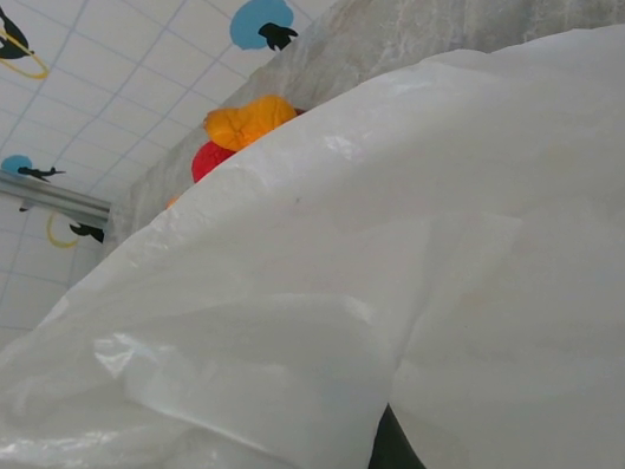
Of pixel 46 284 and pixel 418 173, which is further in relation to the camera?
pixel 46 284

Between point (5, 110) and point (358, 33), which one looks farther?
point (5, 110)

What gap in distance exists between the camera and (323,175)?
23.2 cm

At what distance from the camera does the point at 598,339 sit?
0.195m

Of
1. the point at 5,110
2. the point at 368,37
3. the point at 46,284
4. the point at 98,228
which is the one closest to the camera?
the point at 368,37

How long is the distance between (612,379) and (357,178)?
143mm

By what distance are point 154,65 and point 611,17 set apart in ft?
1.707

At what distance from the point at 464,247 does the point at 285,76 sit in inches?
13.72

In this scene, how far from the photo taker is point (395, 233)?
0.779ft

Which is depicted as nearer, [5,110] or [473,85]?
[473,85]

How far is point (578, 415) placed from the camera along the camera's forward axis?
191 millimetres

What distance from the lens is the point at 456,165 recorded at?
230 mm

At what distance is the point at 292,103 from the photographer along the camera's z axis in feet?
1.582

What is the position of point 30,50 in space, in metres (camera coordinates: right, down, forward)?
(-0.348, -0.227, 0.572)

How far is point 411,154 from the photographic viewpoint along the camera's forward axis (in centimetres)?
22.8

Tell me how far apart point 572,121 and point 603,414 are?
5.18 inches

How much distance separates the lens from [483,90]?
0.214m

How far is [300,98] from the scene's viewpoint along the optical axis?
471 millimetres

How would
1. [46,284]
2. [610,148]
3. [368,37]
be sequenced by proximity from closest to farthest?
[610,148] < [368,37] < [46,284]

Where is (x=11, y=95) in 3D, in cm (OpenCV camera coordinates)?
(-41.6, -19.3, 64.6)

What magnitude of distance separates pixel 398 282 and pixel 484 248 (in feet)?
0.154

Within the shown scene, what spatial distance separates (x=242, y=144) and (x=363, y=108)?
20.4cm

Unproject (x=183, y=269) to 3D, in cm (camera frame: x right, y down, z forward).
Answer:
(-5.9, 1.6, 21.6)
